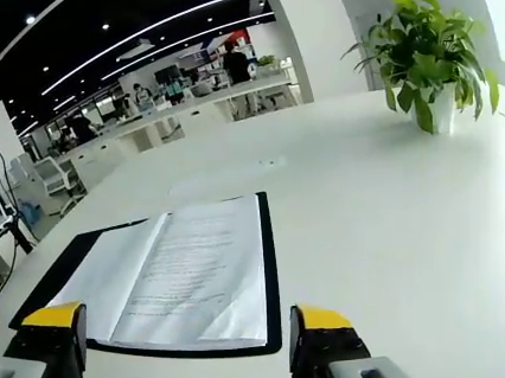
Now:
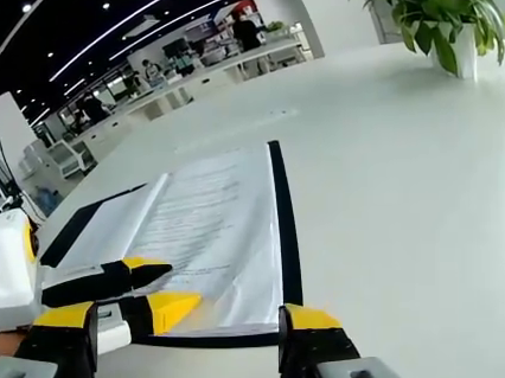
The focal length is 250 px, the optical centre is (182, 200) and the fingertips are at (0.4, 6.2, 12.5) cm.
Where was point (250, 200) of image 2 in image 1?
[241, 246]
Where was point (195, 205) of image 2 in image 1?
[193, 244]
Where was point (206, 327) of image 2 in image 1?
[206, 341]
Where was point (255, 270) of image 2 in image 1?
[247, 298]
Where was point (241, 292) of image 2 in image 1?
[235, 314]
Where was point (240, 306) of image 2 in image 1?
[235, 325]
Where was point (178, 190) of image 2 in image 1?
[178, 230]
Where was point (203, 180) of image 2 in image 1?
[200, 223]
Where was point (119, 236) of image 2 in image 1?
[124, 267]
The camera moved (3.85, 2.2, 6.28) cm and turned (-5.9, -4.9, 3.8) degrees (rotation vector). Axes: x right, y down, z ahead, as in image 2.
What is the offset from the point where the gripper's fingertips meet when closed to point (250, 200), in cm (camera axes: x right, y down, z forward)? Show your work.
Same point in image 1: (241, 246)
Lens distortion: small
With the camera's turn undone = (241, 246) rotated by (5.9, 4.9, -3.8) degrees = (265, 216)
Disparity in y = 216 - 200 = 16 px
Pixels from centre = 216 - 200 = 16 px
Depth = (focal length × move down - pixels from centre × move ahead) / disparity = (250 × 2.2 - 16 × 6.28) / 16 = (550 - 100.48) / 16 = 449.52 / 16 = 28.1 cm
Right of the camera ≈ 7.9 cm
Down from the camera ≈ 0.0 cm
From the fingertips = (right, down, depth) - fingertips = (7.9, 0.0, 28.1) - (0.4, 6.2, 12.5) = (7.5, -6.2, 15.6) cm
If I closed now, would that point be between the fingertips? no
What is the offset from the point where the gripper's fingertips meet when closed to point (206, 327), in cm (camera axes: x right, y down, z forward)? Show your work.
Same point in image 1: (206, 341)
Lens distortion: too large to triangulate
Estimated depth ≈ 16.8 cm
Right of the camera ≈ 1.8 cm
Down from the camera ≈ 9.4 cm
From the fingertips = (right, down, depth) - fingertips = (1.8, 9.4, 16.8) - (0.4, 6.2, 12.5) = (1.4, 3.2, 4.3) cm
If I closed now, would that point be between the fingertips? no
